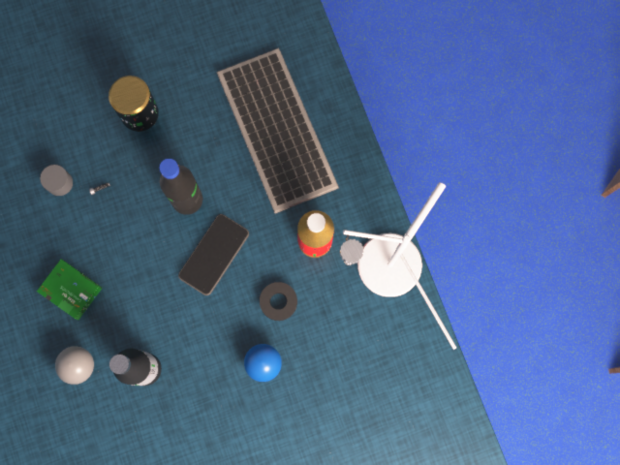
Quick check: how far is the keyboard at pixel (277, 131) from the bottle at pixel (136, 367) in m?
Approximately 0.53 meters
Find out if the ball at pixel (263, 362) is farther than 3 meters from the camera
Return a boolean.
False
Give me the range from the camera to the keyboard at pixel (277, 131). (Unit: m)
Approximately 1.67 meters
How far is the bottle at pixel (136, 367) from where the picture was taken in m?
Approximately 1.42 meters
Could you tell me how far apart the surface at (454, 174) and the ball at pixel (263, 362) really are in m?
Approximately 1.28 meters
